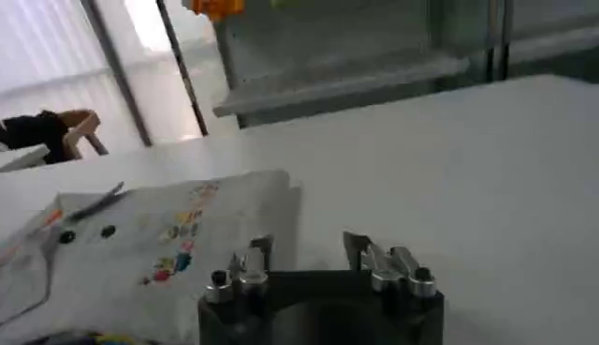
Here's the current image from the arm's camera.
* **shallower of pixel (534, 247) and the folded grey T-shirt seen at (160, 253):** Pixel (534, 247)
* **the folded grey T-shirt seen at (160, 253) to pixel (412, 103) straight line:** 46.9 cm
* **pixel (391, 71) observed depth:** 107.7 cm
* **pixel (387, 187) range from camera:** 32.2 cm
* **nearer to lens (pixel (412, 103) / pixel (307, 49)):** Pixel (412, 103)
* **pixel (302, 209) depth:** 31.5 cm
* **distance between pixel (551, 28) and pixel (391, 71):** 68.8 cm
